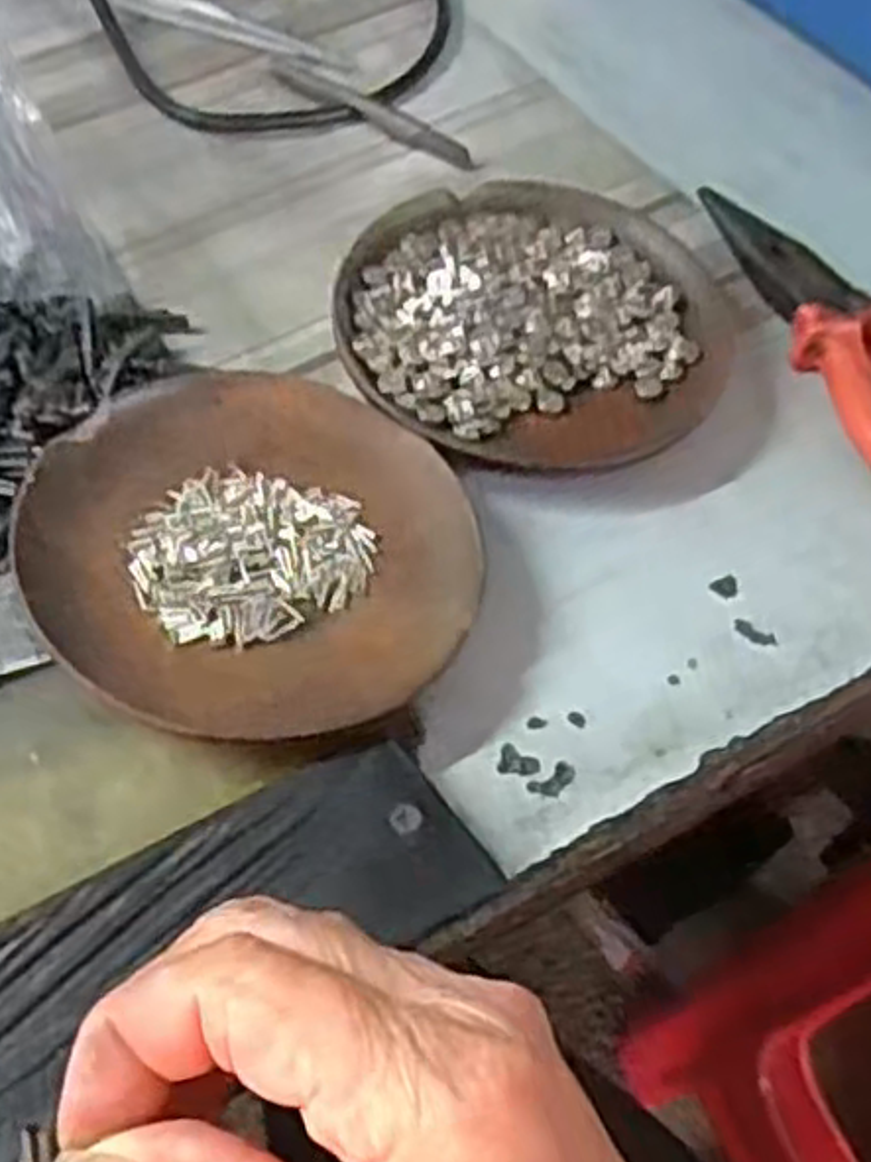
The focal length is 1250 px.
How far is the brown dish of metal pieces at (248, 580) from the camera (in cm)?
32.3
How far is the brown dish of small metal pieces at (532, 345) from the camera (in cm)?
37.1
